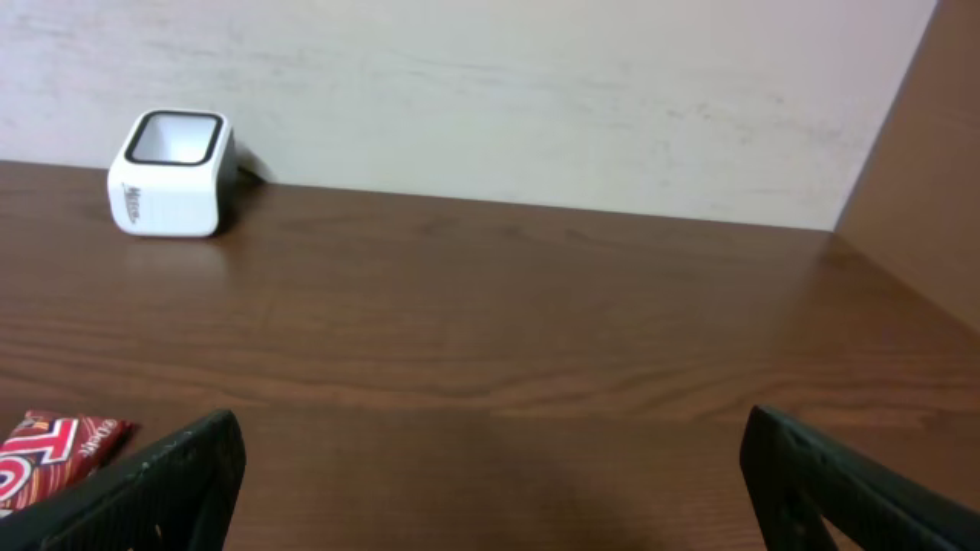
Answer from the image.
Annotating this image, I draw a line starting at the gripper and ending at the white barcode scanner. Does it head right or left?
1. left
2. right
1. left
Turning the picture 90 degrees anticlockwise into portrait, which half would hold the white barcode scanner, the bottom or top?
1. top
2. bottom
2. bottom
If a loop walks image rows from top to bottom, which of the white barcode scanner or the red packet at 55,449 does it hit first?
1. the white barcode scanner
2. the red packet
1. the white barcode scanner
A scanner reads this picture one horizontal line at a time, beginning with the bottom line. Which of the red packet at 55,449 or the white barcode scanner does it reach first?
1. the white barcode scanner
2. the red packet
2. the red packet
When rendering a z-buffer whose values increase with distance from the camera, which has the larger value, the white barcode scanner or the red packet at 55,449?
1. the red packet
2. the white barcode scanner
2. the white barcode scanner
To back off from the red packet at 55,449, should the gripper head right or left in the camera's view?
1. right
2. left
1. right
